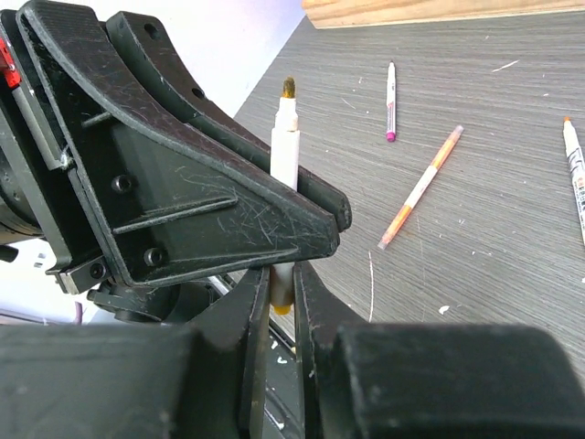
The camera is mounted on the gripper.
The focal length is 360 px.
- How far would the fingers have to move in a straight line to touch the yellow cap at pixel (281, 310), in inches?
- 0.7 inches.
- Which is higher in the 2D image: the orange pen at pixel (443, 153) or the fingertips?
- The orange pen at pixel (443, 153).
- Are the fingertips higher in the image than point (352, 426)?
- Yes.
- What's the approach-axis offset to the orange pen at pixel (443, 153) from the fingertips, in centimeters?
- 21.4 centimeters.
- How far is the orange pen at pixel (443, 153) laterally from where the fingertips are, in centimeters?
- Right 16.5 centimeters.
